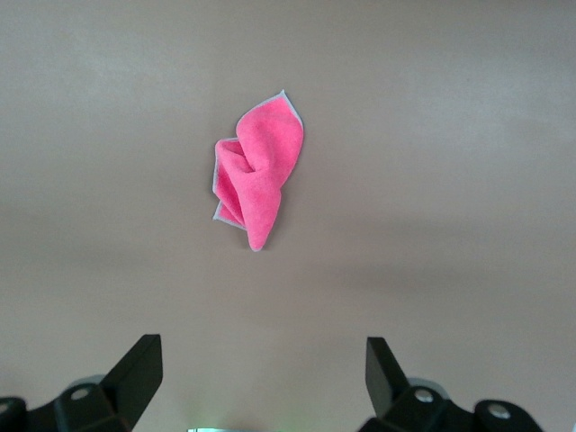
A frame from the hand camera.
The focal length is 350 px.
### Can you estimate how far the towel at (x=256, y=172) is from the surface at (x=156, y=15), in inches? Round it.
11

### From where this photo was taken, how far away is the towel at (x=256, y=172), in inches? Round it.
19

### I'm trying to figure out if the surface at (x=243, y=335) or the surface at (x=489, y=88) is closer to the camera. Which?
surface at (x=489, y=88)

